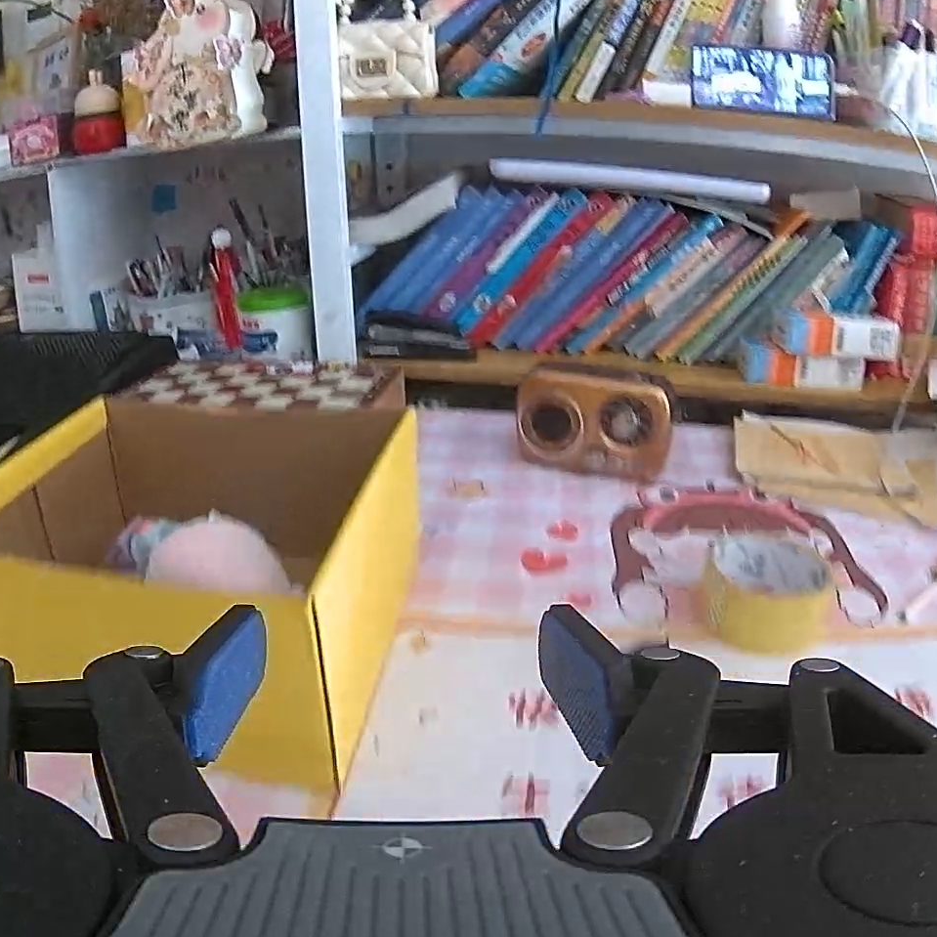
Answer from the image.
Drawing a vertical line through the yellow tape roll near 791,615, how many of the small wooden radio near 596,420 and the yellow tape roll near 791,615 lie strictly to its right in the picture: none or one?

none

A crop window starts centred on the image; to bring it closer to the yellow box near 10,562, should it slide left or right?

left

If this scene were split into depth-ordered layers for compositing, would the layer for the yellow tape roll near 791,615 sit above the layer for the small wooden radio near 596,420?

yes

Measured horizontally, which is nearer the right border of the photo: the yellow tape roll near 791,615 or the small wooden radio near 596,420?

the yellow tape roll

